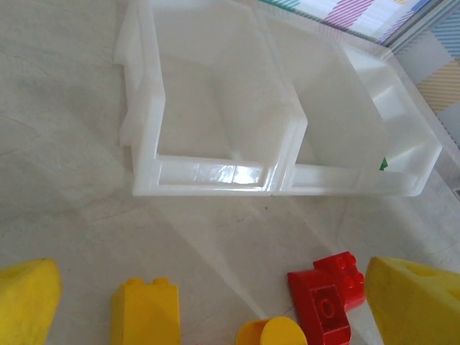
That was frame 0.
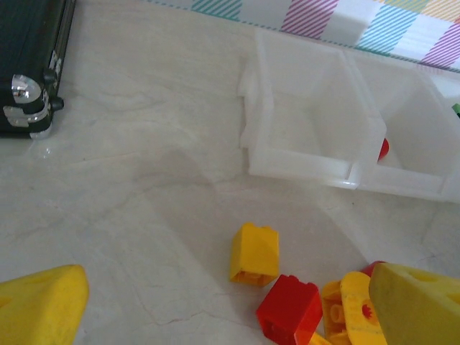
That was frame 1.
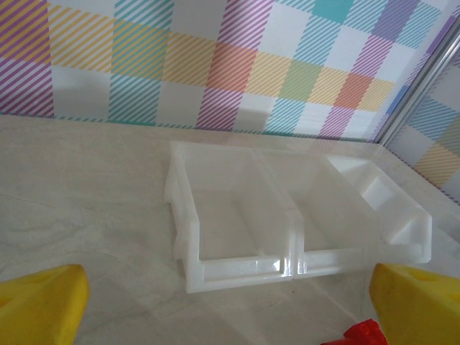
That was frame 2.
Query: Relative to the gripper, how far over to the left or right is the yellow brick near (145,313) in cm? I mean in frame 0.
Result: left by 3.5 cm
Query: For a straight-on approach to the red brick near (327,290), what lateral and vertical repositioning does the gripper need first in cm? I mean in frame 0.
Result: right by 9.5 cm and down by 12.9 cm
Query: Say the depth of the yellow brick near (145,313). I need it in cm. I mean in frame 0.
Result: 16.4 cm
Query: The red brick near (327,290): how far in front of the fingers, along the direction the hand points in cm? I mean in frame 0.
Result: 10.5 cm
